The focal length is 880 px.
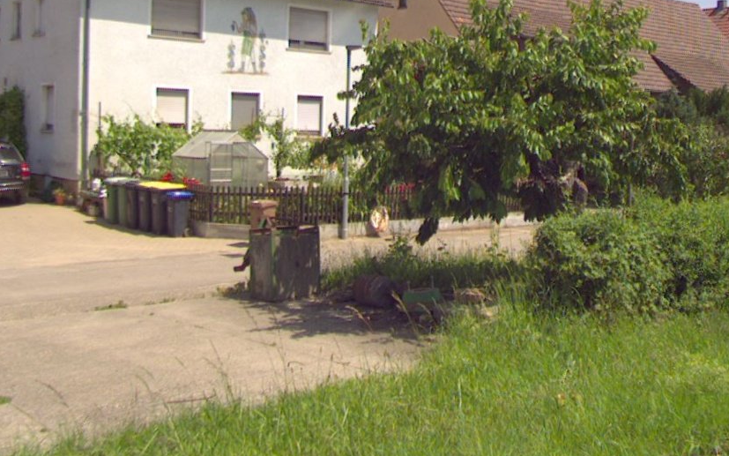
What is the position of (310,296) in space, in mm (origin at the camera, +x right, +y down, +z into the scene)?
(-720, 874, 11970)

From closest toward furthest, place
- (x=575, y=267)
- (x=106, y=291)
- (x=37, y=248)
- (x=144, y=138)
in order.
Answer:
(x=575, y=267)
(x=106, y=291)
(x=37, y=248)
(x=144, y=138)

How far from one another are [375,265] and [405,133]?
331 centimetres

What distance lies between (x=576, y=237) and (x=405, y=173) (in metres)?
2.99

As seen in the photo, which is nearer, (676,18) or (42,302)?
(42,302)

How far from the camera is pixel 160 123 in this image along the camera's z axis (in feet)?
81.5

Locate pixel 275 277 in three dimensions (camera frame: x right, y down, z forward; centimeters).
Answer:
(-115, 61, 1158)

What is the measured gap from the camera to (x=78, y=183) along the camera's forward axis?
24.4 meters

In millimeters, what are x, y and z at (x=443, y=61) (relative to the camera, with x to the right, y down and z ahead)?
(839, -1685, 9065)

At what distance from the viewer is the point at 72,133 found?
24.5m

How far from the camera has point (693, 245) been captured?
8961 mm

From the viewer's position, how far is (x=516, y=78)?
31.4 feet

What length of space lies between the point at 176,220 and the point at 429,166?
9407mm

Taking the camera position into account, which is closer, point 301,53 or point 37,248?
point 37,248

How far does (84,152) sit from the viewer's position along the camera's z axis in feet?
80.0

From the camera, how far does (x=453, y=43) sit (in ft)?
30.1

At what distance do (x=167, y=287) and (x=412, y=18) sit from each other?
87.0 ft

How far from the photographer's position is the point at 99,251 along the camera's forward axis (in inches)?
674

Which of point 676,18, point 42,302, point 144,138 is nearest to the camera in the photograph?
point 42,302

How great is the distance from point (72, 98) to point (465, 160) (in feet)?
58.3

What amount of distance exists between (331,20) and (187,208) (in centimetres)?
1230

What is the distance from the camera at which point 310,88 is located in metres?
29.0

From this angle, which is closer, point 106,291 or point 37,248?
point 106,291
